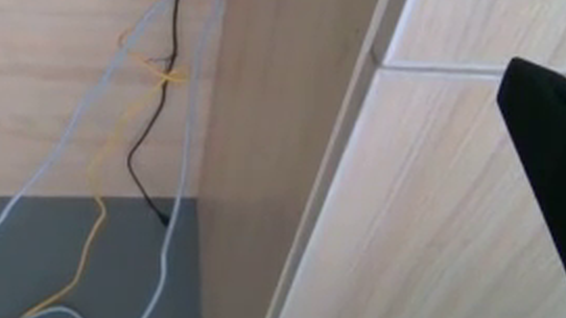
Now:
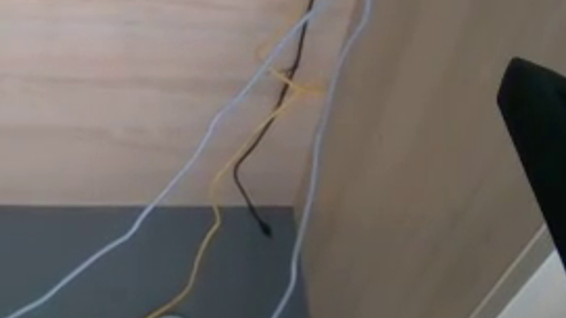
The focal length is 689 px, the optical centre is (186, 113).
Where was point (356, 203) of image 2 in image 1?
[222, 193]
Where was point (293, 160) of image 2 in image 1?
[187, 150]
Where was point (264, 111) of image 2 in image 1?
[147, 101]
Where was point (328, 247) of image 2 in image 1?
[210, 239]
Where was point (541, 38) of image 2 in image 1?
[310, 20]
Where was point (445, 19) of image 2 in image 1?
[263, 3]
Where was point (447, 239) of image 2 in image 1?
[261, 227]
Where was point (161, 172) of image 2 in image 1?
[58, 162]
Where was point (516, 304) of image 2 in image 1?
[297, 292]
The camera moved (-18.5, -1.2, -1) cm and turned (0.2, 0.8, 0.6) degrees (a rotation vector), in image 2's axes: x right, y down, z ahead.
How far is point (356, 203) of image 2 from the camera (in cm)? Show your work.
In image 1: (222, 193)
Lens distortion: small
Without the rotation = (222, 193) rotated by (-0.2, -0.8, -0.6) degrees = (213, 195)
Disparity in x = 213 - 356 = -143 px
Pixels from centre = 213 - 186 = 27 px
Depth = (focal length · move right - pixels from centre · move ahead) / disparity = (689 · (-18.5) - 27 · (-1)) / (-143) = (-12746.5 - (-27)) / (-143) = -12719.5 / (-143) = 88.9 cm
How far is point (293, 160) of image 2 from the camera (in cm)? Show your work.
In image 1: (187, 150)
Lens distortion: small
Without the rotation = (187, 150) rotated by (-0.2, -0.8, -0.6) degrees = (178, 152)
Disparity in x = 178 - 293 = -115 px
Pixels from centre = 178 - 186 = -8 px
Depth = (focal length · move right - pixels from centre · move ahead) / disparity = (689 · (-18.5) - (-8) · (-1)) / (-115) = (-12746.5 - 8) / (-115) = -12754.5 / (-115) = 110.9 cm
